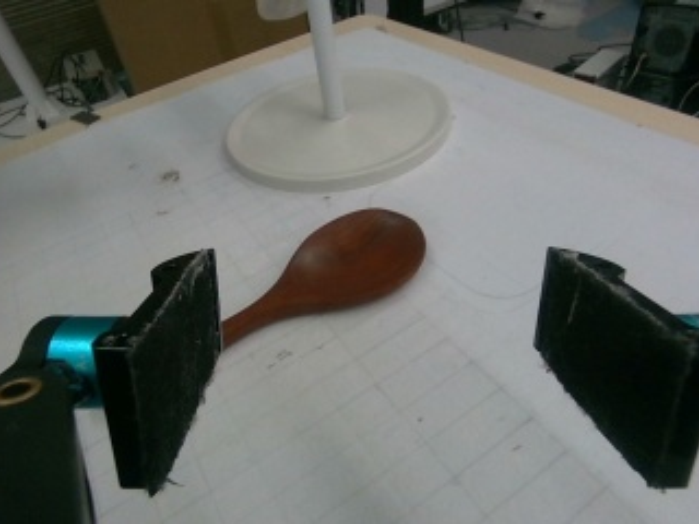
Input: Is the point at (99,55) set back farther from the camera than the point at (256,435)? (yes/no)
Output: yes
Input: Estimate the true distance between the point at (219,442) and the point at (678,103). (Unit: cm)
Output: Somewhere around 169.9cm.
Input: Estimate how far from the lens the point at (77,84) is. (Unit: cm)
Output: The depth is 203.1cm.
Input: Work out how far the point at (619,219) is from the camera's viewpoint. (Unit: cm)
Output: Maybe 31.6cm.
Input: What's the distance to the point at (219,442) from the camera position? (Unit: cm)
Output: The depth is 23.5cm.
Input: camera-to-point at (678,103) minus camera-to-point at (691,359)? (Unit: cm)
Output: Just about 138.5cm.
